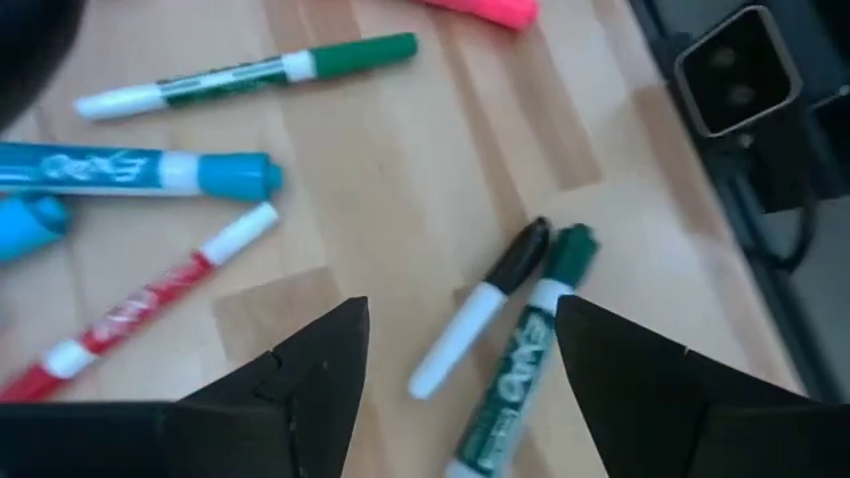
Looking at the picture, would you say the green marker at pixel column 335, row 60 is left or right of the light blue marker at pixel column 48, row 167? Right.
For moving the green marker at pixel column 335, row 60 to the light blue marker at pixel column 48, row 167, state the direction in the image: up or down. Down.
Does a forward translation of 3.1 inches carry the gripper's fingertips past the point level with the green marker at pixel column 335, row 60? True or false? False.
